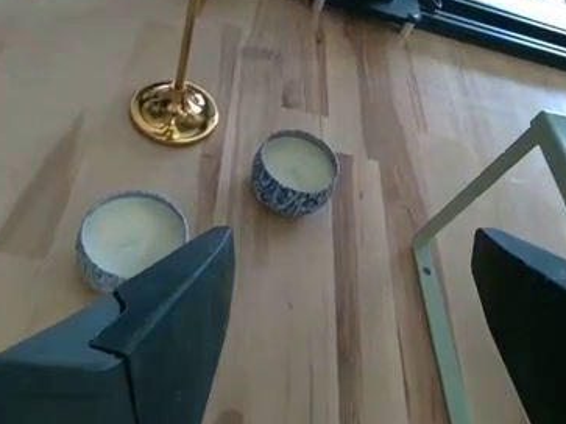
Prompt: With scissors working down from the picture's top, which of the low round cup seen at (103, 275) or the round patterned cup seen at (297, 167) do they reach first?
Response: the round patterned cup

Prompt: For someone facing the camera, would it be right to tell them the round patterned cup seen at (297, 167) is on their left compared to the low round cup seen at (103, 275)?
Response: yes

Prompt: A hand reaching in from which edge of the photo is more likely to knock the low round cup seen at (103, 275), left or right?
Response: left

